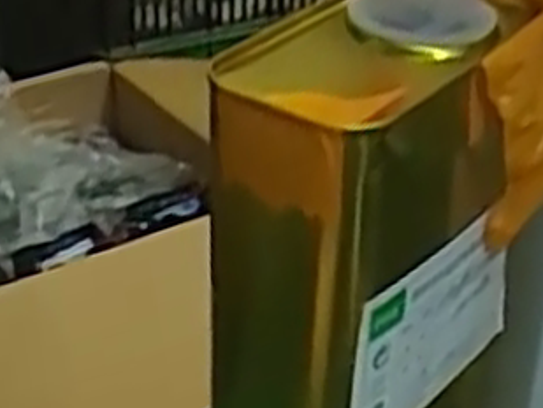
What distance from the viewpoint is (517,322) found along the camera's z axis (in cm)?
49.3

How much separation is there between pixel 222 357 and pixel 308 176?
109 millimetres

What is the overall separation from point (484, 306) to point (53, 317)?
792mm

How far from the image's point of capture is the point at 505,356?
0.499 m

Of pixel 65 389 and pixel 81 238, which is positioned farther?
pixel 81 238

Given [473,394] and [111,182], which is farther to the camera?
[111,182]

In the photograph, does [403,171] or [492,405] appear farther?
[492,405]

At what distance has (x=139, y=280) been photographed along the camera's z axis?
1210mm

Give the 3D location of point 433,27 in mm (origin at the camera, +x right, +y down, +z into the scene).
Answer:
(48, -53, 388)

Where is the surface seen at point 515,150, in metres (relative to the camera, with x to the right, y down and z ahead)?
(0.076, -0.017, 0.402)

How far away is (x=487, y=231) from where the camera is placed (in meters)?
0.427

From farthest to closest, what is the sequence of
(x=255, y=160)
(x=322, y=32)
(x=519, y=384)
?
(x=519, y=384) → (x=322, y=32) → (x=255, y=160)

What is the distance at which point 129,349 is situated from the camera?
3.997 ft

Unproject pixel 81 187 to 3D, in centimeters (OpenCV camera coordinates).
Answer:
(-19.6, -1.7, 132.1)

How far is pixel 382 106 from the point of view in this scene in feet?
1.170

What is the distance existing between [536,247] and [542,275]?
1.3 centimetres

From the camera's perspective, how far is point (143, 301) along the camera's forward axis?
1217 mm

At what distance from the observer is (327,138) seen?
0.350 metres

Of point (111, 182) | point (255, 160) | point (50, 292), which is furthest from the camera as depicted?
point (111, 182)

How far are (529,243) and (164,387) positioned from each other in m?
0.797

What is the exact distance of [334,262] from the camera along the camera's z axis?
38.7cm

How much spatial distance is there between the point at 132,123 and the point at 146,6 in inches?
6.00

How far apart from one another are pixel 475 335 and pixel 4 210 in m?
0.917
